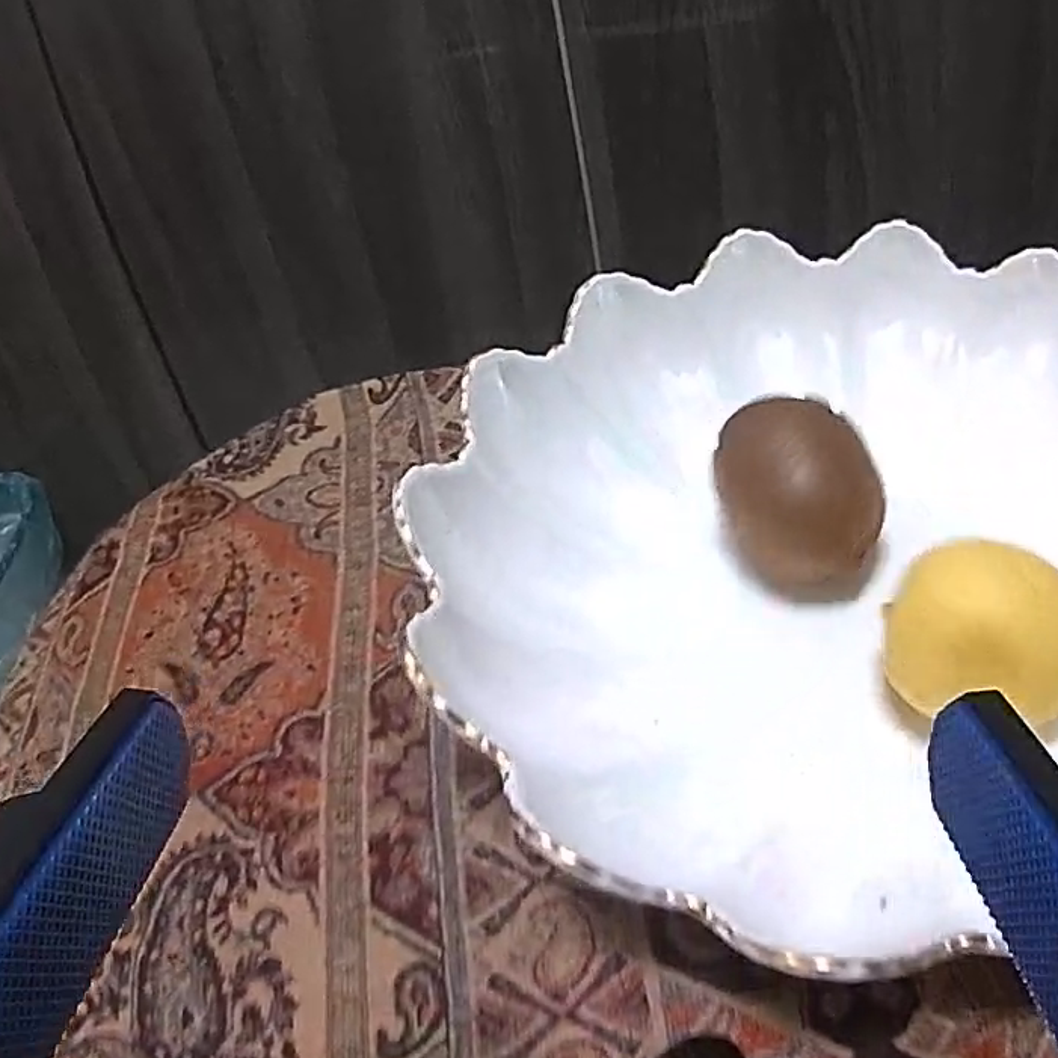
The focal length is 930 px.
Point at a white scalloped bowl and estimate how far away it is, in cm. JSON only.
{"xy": [699, 743], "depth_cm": 25.7}
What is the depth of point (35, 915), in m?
0.07
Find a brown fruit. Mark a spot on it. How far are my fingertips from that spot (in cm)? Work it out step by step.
Where the fingertips would meet: pixel (555, 678), depth ≈ 13.1 cm
Brown fruit: pixel (791, 464), depth ≈ 26.7 cm
Ahead = object depth - fingertip depth = 26.7 - 13.1 = 13.6 cm
Right of the fingertips ≈ 6.9 cm
Down from the fingertips ≈ -2.7 cm
Distance = sqrt(ahead^2 + right^2 + down^2) = sqrt(13.6^2 + 6.9^2 + (-2.7)^2) = 15.5 cm
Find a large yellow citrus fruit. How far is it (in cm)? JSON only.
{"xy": [984, 613], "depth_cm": 21.5}
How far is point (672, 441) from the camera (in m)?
0.34
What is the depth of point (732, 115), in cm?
68.7
